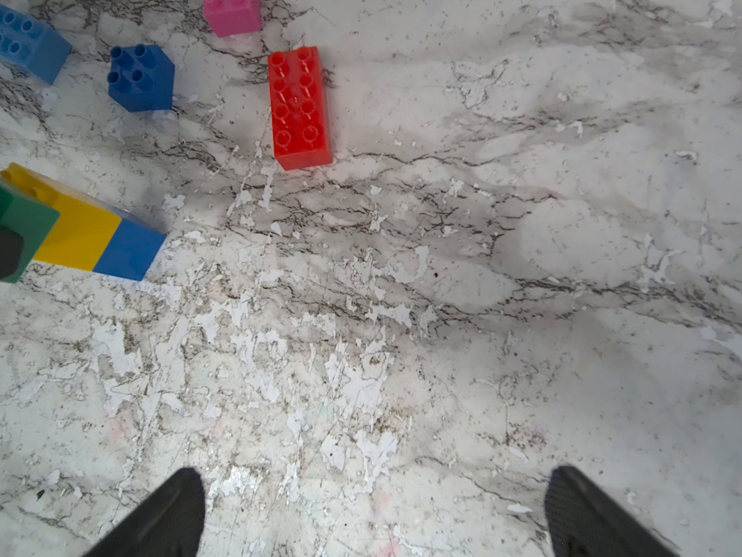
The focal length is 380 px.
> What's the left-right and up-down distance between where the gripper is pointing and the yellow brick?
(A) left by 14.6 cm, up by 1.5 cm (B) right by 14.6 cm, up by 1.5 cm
A
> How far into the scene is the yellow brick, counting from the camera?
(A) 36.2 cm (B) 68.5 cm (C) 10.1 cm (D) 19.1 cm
D
